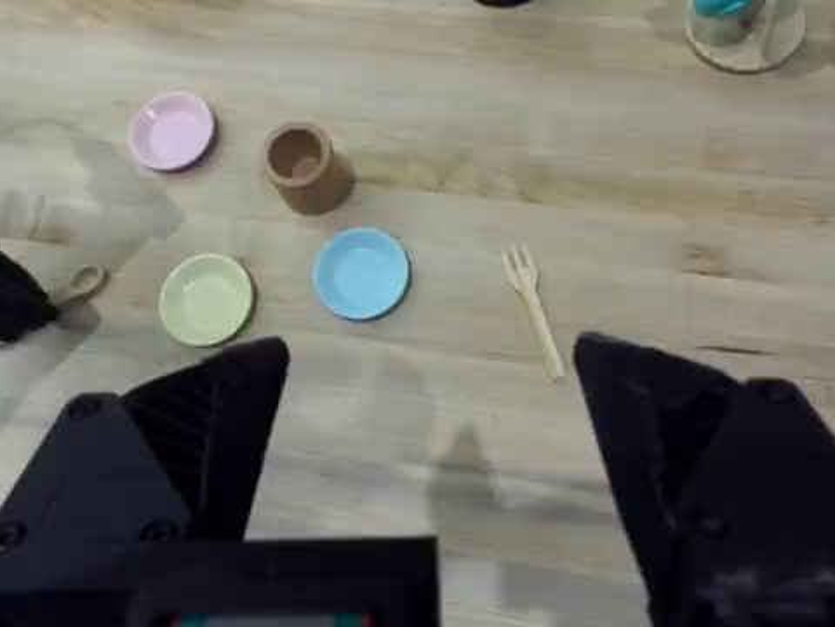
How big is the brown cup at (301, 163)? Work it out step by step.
Actual size ~ 8.0 cm
Edges: (273, 131), (338, 206)
Size in the image = sqrt((338 - 273)**2 + (206 - 131)**2) = 99 px
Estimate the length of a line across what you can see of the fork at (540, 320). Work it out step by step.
Actual size ~ 11.4 cm
Edges: (511, 246), (563, 376)
Size in the image = sqrt((563 - 511)**2 + (376 - 246)**2) = 140 px
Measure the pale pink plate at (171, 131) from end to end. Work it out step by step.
Actual size ~ 8.1 cm
Edges: (129, 131), (214, 131)
Size in the image = 214 - 129 = 85 px
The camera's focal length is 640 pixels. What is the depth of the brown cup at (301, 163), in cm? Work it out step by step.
Depth = focal length * actual size / size in the image = 640 * 8.0 / 99 = 51.7 cm
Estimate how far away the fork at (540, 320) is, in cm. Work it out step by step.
Depth = focal length * actual size / size in the image = 640 * 11.4 / 140 = 52.1 cm
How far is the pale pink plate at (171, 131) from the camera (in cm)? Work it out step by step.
Depth = focal length * actual size / size in the image = 640 * 8.1 / 85 = 61.0 cm
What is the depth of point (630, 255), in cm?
51.5
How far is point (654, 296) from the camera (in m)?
0.504
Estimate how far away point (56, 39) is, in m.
0.633
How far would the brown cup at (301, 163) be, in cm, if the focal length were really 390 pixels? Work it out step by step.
Depth = focal length * actual size / size in the image = 390 * 8.0 / 99 = 31.5 cm
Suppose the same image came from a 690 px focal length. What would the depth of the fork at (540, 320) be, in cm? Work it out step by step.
Depth = focal length * actual size / size in the image = 690 * 11.4 / 140 = 56.2 cm
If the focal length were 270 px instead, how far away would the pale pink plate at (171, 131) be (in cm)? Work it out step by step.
Depth = focal length * actual size / size in the image = 270 * 8.1 / 85 = 25.7 cm
